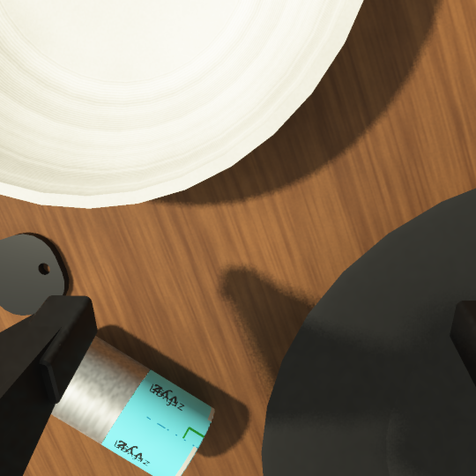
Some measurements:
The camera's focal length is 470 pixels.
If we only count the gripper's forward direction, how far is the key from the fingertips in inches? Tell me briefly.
I'd say 1.9 inches.
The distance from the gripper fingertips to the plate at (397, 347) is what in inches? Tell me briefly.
2.3 inches away.
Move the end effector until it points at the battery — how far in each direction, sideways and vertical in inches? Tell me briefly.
About 1.6 inches left and 1.8 inches down.
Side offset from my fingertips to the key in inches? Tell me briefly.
That's 3.3 inches left.
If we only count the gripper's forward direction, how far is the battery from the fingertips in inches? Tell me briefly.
Approx. 0.7 inches.
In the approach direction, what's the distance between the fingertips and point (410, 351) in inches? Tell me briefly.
Approx. 1.2 inches.
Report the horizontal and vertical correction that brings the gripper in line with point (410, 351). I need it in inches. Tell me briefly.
You'd go 1.7 inches right and 1.4 inches down.
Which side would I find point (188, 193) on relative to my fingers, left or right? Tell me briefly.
I'd say left.
